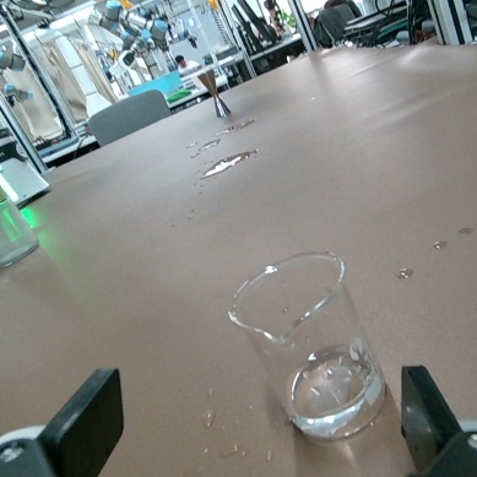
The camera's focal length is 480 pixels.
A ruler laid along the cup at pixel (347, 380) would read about seven centimetres.
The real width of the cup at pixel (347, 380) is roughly four centimetres.
